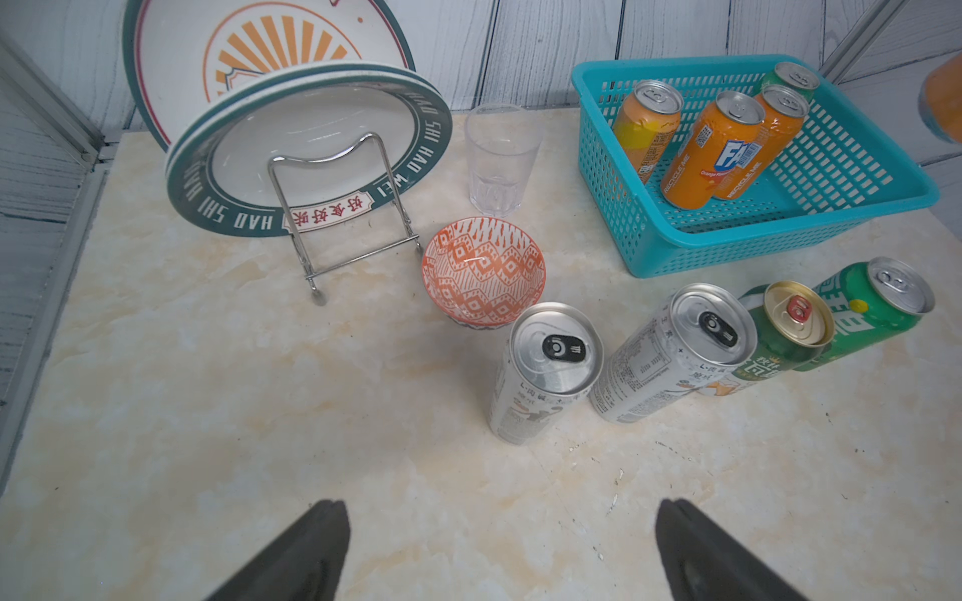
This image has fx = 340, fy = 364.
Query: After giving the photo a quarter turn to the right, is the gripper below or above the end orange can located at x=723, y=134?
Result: Above
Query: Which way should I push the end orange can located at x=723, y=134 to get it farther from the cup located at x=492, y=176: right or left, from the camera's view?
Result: Right
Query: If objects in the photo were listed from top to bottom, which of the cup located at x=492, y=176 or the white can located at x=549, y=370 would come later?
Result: The white can
